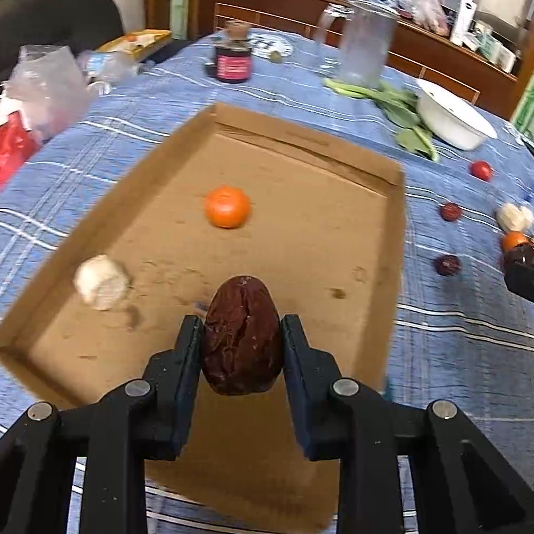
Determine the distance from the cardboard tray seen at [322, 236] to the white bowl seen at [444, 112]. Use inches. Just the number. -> 11.6
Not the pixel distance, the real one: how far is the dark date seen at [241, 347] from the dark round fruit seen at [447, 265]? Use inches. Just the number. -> 9.2
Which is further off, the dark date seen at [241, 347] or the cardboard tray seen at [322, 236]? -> cardboard tray
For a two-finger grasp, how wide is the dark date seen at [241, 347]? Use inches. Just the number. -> 1.0
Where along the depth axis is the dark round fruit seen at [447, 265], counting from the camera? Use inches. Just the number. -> 9.8
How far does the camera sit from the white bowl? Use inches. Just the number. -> 14.5
